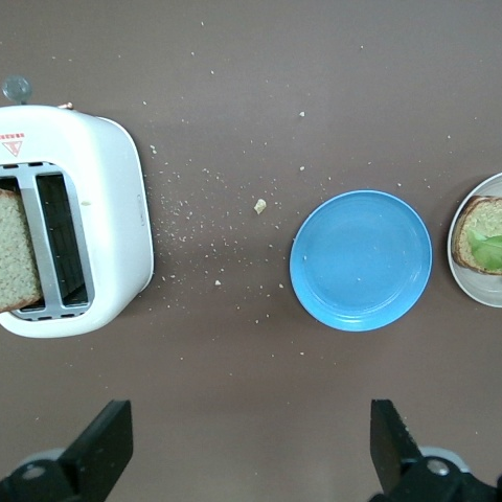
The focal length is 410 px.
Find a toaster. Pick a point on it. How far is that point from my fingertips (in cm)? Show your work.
Where the fingertips would meet: at (253, 408), depth ≈ 16.4 cm
Toaster: at (71, 162), depth ≈ 36.5 cm
Forward = object depth - fingertip depth = 36.5 - 16.4 = 20.1 cm
Right of the fingertips ≈ -17.7 cm
Down from the fingertips ≈ -14.7 cm
Straight-line distance = √(forward² + right² + down²) = √(20.1² + (-17.7)² + (-14.7)²) = 30.6 cm
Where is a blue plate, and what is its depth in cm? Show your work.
Pixel: (360, 266)
Edges: (290, 260), (431, 260)
Size in pixels = 431 - 290 = 141 px
Physical size ≈ 19.7 cm
Depth = focal length × physical size / size in pixels = 410 × 19.7 / 141 = 57.3 cm
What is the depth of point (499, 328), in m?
0.617
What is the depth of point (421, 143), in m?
0.549
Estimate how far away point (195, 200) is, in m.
0.540
